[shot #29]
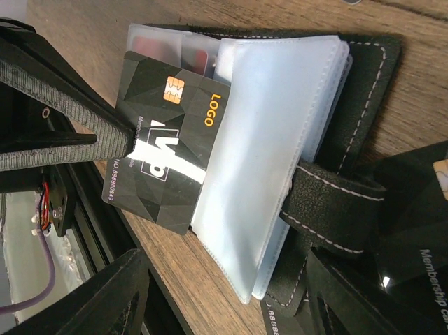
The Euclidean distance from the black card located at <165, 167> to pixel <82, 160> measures 4.2 centimeters.
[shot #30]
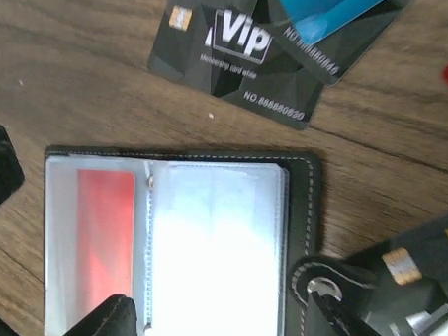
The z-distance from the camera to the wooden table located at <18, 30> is 23.4 centimeters.
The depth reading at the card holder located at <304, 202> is 14.7 centimeters.
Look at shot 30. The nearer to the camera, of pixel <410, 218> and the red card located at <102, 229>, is pixel <410, 218>.
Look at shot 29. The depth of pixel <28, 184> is 32.2 centimeters.
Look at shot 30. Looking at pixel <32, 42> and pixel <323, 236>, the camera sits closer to pixel <323, 236>.
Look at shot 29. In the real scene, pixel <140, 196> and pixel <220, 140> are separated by 5.7 centimeters, point to point.
